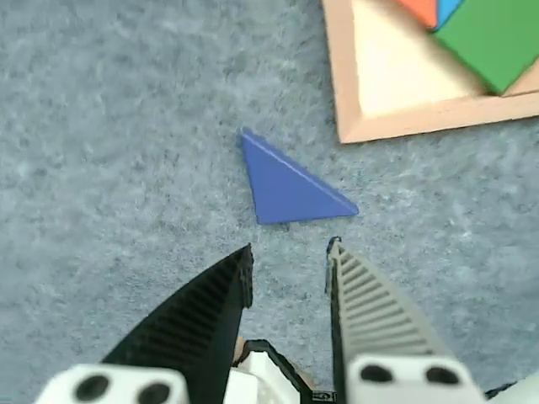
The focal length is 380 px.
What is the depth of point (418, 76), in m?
0.15
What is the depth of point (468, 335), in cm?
22.0
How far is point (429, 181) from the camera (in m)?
0.17
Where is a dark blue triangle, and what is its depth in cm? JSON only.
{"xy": [286, 185], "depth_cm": 16.9}
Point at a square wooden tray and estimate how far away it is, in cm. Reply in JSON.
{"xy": [404, 122], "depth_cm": 15.3}
